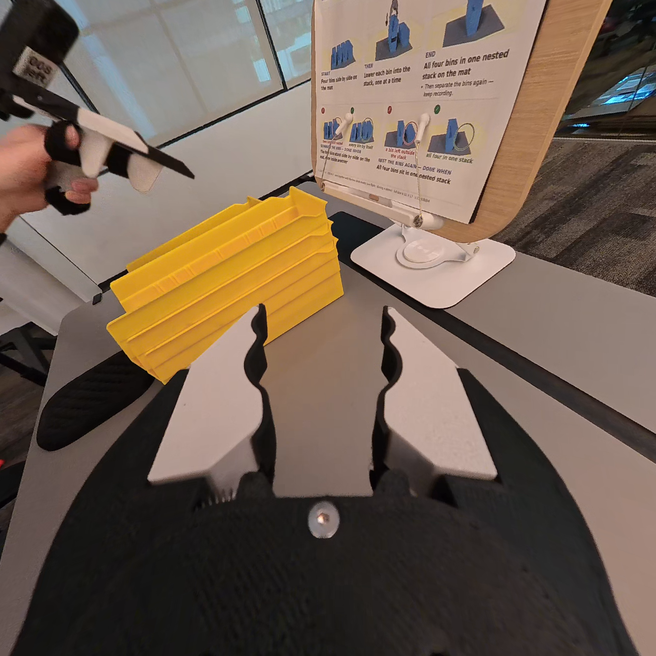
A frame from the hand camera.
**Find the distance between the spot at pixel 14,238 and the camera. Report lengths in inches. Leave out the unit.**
74.3

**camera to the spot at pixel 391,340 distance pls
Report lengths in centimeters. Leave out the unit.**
10.4

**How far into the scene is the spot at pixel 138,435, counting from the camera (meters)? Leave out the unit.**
0.069

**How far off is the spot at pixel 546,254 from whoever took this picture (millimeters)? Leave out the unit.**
1341

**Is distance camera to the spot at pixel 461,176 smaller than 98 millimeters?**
no

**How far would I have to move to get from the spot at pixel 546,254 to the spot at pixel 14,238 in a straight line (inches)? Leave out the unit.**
128.6

